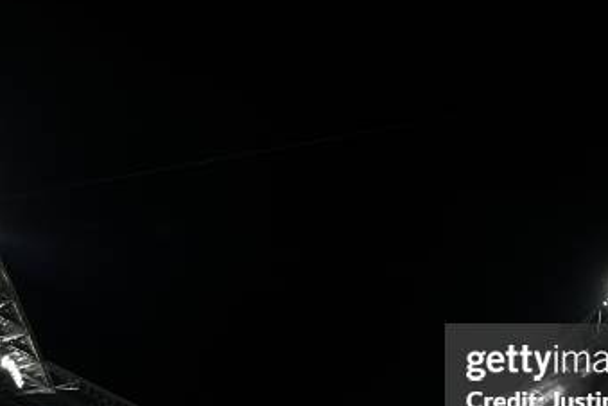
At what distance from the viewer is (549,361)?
166 ft

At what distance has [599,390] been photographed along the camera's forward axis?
2202 inches

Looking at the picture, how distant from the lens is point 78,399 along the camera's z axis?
60900mm

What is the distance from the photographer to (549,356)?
1930 inches

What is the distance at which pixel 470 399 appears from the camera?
53247 mm

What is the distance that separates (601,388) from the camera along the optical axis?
55.7m

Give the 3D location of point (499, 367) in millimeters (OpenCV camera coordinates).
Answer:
(12791, 10731, 42396)

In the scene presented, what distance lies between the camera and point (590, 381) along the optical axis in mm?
54284

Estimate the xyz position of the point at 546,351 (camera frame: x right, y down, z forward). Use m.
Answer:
(17.62, 10.76, 47.05)

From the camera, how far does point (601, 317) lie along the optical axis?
39819mm

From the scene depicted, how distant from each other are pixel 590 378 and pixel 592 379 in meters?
0.88

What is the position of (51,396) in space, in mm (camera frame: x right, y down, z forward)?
(-21890, 16875, 58754)

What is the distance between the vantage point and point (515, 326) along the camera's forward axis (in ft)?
149
